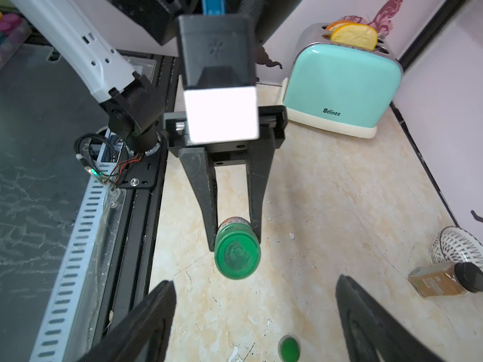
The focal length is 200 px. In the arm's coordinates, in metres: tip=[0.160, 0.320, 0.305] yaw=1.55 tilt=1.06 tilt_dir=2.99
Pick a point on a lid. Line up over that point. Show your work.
Lid: at (236, 250)
Where the gripper would land: (215, 308)
Gap right in the picture ~ -0.005 m, ignoring height (the point only appears right of the landing spot because of the viewpoint)
Gap up in the picture ~ 0.026 m
Picture right, in the arm's axes = (cos(yaw), sin(yaw)) = (cos(1.55), sin(1.55)) = (0.021, 1.000)
Picture up, in the arm's axes = (-sin(yaw), cos(yaw)) = (-1.000, 0.021)
Move = gap right * picture right + gap up * picture up = -0.005 * (0.021, 1.000) + 0.026 * (-1.000, 0.021) = (-0.026, -0.004) m
New position = tip + move = (0.160, 0.320) + (-0.026, -0.004) = (0.134, 0.316) m
Distance to move = sqrt((-0.026)**2 + (-0.004)**2) = 0.026 m
Lined up already (within 0.02 m)? 0.026 >= 0.02, so no
